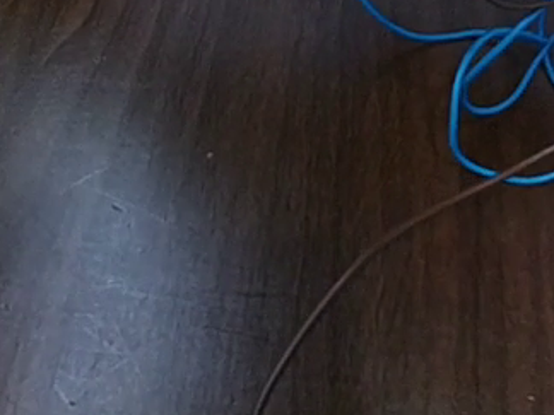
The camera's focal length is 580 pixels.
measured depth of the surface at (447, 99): 16.8cm
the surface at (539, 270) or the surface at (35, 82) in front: the surface at (539, 270)
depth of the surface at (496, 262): 14.7cm
